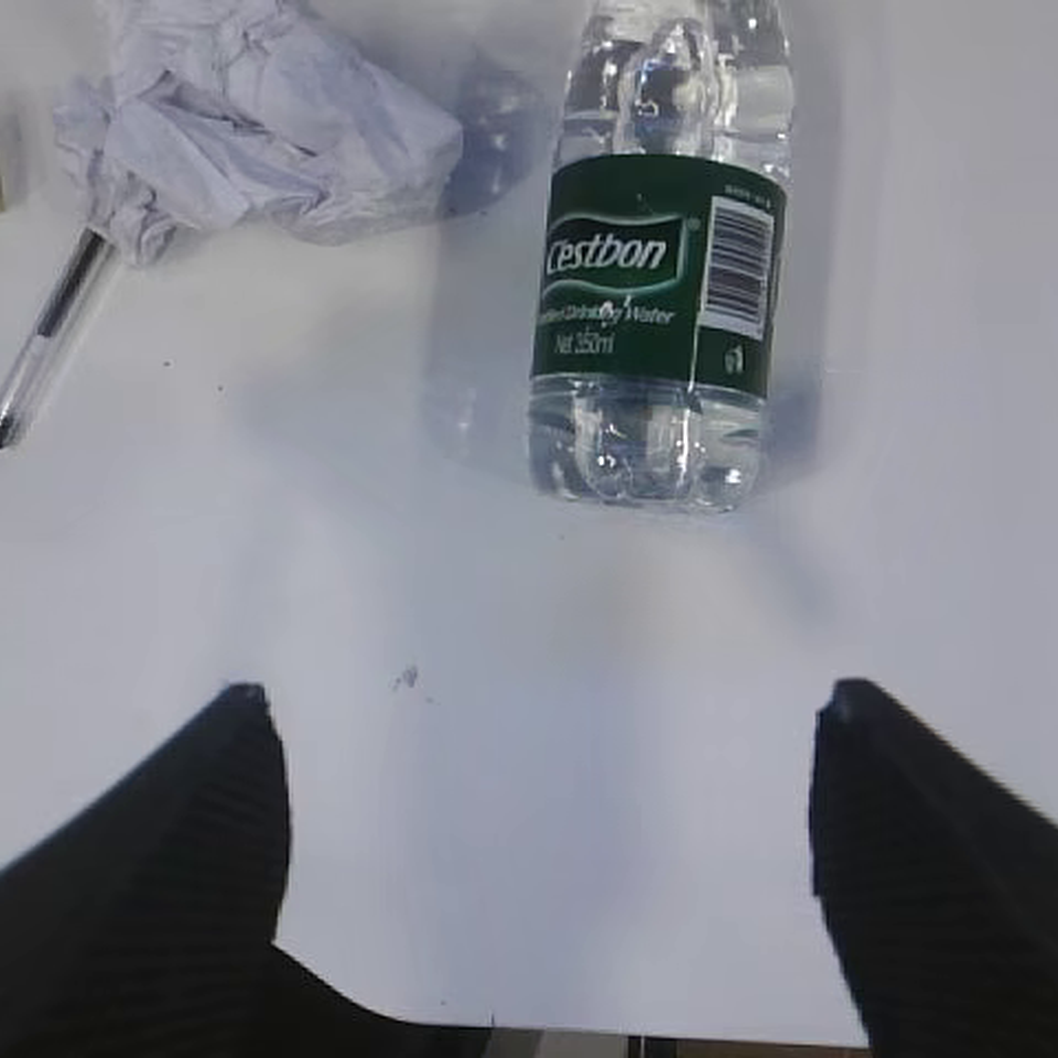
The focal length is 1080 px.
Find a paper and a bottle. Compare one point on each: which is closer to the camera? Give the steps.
Paper: pixel (234, 111), depth ≈ 29.6 cm
Bottle: pixel (671, 177), depth ≈ 25.8 cm
Compare the depths: 25.8 < 29.6
Answer: bottle
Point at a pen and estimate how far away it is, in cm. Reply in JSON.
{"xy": [9, 417], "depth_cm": 33.6}
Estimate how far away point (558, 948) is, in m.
0.31
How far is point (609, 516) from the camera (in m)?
0.31
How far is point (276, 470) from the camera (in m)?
0.33
